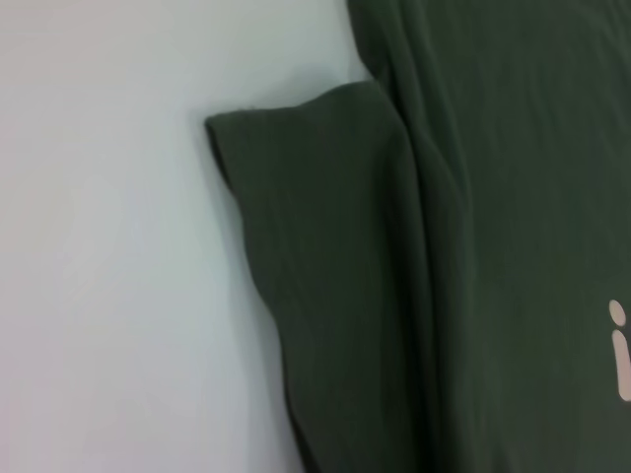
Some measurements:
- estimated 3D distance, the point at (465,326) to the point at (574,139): 166 mm.
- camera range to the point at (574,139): 335 mm.
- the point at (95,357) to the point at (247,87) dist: 111 mm.
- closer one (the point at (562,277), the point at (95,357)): The point at (95,357).
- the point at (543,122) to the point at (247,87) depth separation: 102 mm.
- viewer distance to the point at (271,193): 209 mm.
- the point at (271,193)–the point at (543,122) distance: 184 mm.
